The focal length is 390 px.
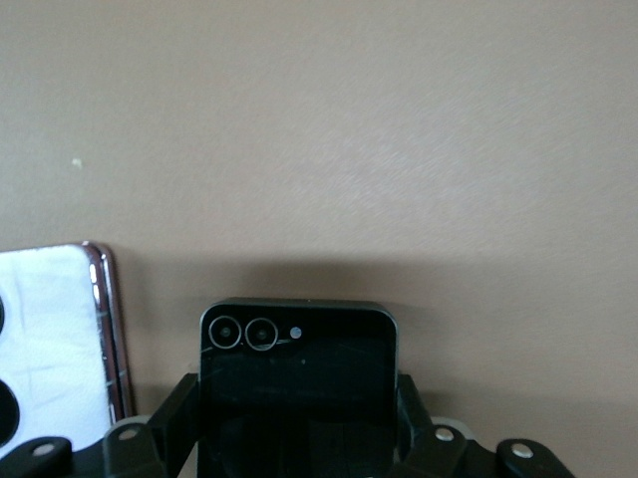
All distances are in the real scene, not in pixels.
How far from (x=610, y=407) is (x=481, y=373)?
5.0 cm

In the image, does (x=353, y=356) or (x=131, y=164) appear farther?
(x=131, y=164)

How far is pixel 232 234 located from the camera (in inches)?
6.24

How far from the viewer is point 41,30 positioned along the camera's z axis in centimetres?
16.2

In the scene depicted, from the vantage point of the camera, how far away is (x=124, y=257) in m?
0.163

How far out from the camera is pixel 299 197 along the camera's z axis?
0.511ft

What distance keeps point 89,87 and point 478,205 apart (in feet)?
0.550

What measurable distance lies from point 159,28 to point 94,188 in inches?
2.83

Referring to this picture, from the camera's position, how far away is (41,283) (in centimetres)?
15.0

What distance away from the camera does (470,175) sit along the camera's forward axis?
150 mm

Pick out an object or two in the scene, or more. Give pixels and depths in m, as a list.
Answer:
- small squarish black phone (297, 387): 0.139 m
- brown desk (399, 129): 0.152 m
- lavender-white phone (56, 339): 0.151 m

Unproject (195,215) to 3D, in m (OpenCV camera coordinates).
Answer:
(-0.052, -0.011, 0.159)

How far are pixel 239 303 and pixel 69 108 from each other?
0.112 meters

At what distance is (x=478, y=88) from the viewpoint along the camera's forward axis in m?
0.149

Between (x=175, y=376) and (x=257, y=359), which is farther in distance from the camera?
(x=175, y=376)

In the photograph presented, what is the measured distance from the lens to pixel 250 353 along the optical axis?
0.139 metres

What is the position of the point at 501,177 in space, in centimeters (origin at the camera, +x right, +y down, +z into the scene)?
(7.0, -2.5, 14.9)

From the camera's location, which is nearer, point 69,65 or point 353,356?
point 353,356
